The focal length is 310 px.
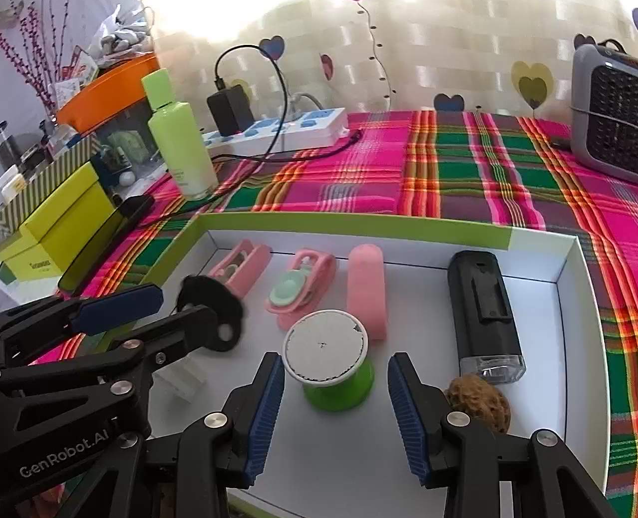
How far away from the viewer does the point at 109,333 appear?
0.481 ft

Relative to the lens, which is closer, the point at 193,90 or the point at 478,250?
the point at 478,250

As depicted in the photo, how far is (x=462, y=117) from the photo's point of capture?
1.109 ft

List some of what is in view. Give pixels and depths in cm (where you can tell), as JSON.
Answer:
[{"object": "grey heater", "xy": [621, 118]}, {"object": "brown walnut", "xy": [478, 401], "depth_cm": 8.5}, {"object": "green spool", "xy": [331, 363], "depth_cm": 10.6}, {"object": "black lighter", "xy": [482, 313], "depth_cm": 11.4}]

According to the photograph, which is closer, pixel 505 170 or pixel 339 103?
pixel 505 170

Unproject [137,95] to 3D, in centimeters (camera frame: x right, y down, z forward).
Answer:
(-30.7, -28.3, 40.0)

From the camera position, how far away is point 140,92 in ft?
1.319

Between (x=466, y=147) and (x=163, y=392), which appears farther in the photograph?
(x=466, y=147)

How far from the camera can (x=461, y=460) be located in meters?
0.055

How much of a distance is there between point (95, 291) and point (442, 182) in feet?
1.106

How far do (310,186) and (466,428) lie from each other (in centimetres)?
23.4

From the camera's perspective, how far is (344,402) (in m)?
0.118

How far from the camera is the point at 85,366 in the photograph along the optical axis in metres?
0.076

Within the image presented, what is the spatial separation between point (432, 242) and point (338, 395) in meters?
0.091

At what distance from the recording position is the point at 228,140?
0.378 meters

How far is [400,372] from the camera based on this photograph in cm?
9.8

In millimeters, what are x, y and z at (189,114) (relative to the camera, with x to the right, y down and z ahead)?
(-135, -153, 276)

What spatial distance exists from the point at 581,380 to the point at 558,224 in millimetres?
127
